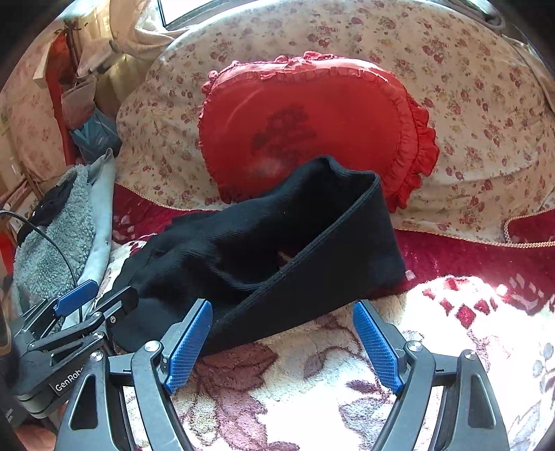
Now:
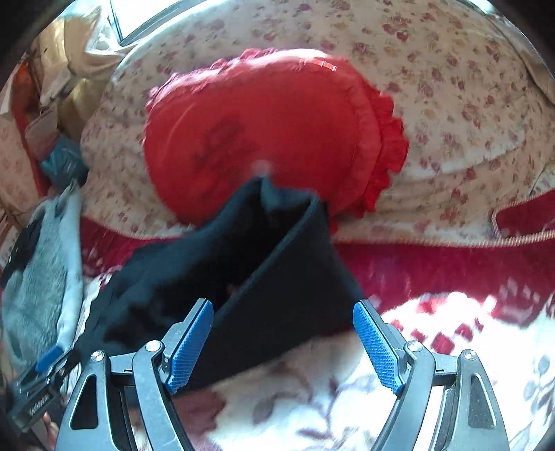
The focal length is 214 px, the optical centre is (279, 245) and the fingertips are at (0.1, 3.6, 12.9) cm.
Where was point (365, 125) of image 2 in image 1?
[406, 131]
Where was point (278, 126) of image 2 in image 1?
[336, 121]
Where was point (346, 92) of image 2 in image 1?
[393, 101]
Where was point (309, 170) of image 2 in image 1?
[357, 163]
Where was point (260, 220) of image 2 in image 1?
[321, 193]
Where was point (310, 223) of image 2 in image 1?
[371, 199]
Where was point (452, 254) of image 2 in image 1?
[471, 247]
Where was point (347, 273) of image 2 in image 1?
[396, 245]
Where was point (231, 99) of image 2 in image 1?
[296, 91]
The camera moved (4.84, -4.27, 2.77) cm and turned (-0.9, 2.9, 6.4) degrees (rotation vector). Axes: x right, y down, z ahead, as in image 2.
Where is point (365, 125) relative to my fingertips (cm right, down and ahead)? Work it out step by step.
In image 1: (406, 131)
Lens distortion: too large to triangulate
Estimated depth ≈ 21.9 cm
Right of the camera ≈ 10.7 cm
Down from the camera ≈ -14.9 cm
Offset = (right, down, depth) − fingertips = (10.7, -14.9, 21.9) − (0.1, 3.6, 12.9) = (10.6, -18.5, 9.0) cm
Between the fingers? no
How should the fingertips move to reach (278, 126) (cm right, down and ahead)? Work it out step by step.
In image 1: (336, 121)
Lens distortion: too large to triangulate
Estimated depth ≈ 22.5 cm
Right of the camera ≈ 0.0 cm
Down from the camera ≈ -14.1 cm
Offset = (right, down, depth) − fingertips = (0.0, -14.1, 22.5) − (0.1, 3.6, 12.9) = (-0.1, -17.7, 9.6) cm
Between the fingers? no
